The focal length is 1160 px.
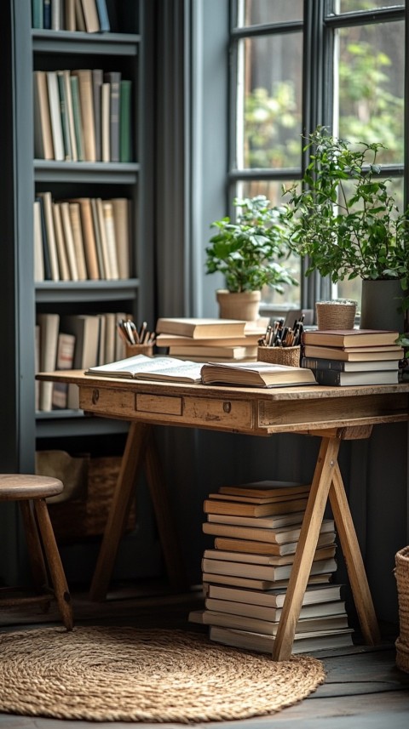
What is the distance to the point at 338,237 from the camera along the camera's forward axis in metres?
3.60

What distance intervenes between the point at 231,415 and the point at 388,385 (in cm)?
49

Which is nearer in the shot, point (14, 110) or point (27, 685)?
point (27, 685)

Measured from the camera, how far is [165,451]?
14.7 feet

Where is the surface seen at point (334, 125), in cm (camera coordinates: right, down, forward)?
(46, -85, 412)

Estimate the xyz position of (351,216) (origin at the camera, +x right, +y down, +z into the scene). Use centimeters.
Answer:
(45, -46, 357)

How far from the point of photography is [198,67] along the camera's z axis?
4.36 m

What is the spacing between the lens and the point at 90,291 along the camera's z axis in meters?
4.39

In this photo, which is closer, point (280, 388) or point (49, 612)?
point (280, 388)

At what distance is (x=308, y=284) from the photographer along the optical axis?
419 centimetres

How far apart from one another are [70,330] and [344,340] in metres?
1.40

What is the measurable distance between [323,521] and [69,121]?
5.73ft

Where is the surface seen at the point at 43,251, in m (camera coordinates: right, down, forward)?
(-0.59, -0.42, 4.27)

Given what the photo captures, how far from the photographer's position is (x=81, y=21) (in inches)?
169

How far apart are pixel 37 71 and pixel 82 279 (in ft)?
2.54

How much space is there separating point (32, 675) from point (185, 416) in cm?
87

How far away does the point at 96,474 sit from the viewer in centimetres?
444

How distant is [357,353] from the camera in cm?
339

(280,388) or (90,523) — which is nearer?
(280,388)

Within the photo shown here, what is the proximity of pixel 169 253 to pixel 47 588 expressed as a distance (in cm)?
135

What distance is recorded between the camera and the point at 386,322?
142 inches
